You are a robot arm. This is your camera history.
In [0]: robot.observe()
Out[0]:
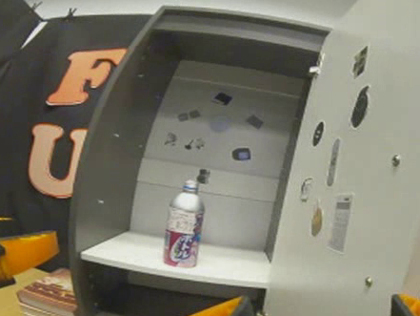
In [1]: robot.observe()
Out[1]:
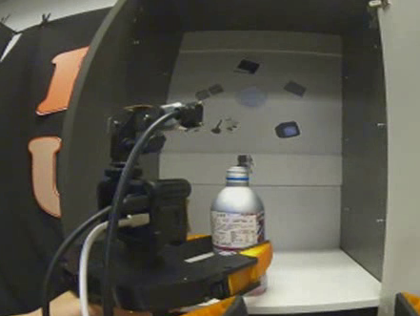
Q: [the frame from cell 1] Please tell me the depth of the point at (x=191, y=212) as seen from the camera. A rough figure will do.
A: It's about 62 cm away.
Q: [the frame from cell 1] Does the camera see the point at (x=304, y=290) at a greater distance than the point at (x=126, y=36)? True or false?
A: False
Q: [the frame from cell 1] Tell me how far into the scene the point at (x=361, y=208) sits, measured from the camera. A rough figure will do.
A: The point at (x=361, y=208) sits about 43 cm away.
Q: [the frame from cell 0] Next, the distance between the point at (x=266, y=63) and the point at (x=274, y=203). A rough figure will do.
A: Around 39 cm, point to point.
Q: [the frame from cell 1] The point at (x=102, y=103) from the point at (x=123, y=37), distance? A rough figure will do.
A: The distance is about 12 cm.
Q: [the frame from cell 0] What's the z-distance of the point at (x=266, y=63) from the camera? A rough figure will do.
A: I'd say 71 cm.
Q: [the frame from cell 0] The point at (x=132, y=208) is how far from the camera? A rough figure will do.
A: Close to 70 cm.
